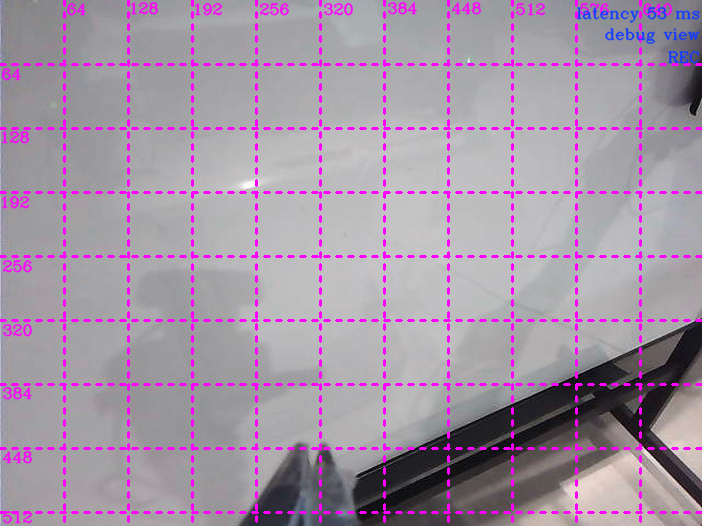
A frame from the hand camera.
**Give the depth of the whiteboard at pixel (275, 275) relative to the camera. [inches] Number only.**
13.7

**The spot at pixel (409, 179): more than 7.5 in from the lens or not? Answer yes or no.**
yes

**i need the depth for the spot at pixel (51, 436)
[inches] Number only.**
13.2

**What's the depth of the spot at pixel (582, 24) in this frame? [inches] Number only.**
13.8

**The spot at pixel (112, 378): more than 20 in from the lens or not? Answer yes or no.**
no

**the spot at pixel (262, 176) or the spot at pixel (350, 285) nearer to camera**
spot at pixel (262, 176)

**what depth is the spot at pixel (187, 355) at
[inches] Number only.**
13.8

